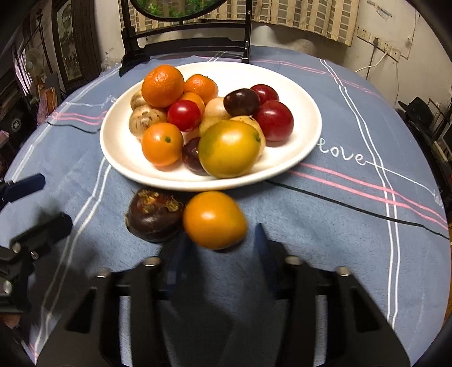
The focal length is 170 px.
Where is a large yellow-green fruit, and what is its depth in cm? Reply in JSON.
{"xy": [229, 148], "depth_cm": 9.7}
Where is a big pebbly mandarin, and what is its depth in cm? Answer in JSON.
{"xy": [162, 86], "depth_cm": 13.8}
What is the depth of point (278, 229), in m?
0.121
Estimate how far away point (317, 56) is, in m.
0.689
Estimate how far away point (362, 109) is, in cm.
21.9
